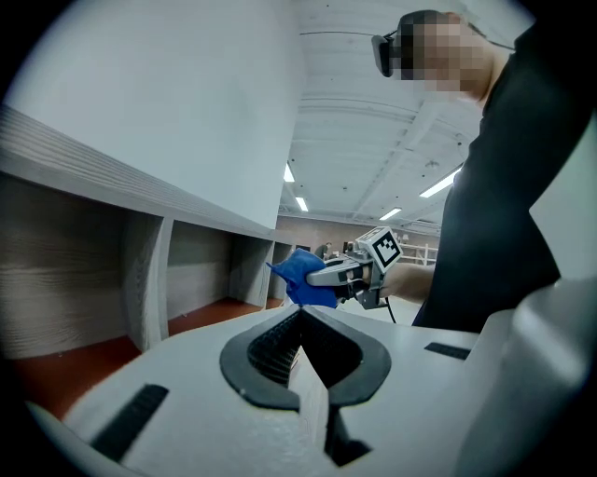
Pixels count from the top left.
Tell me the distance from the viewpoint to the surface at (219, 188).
0.33 m
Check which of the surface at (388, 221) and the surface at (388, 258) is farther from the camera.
the surface at (388, 221)
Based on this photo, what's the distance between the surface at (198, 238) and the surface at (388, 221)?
5.12 m
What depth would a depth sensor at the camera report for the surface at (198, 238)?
0.28 m
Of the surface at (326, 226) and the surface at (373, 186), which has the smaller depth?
the surface at (373, 186)
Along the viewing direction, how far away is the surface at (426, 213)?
3.24 m
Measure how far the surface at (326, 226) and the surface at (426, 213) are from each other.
3.14 m
